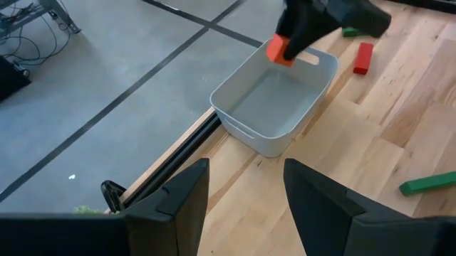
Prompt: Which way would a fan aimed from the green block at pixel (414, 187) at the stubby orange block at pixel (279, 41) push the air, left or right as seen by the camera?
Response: Left

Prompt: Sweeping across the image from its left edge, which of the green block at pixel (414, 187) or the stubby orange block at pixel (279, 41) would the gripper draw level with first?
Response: The stubby orange block

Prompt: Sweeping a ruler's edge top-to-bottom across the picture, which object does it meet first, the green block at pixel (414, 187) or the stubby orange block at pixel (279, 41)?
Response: The stubby orange block

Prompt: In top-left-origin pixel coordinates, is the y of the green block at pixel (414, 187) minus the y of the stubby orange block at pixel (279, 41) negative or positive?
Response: Positive

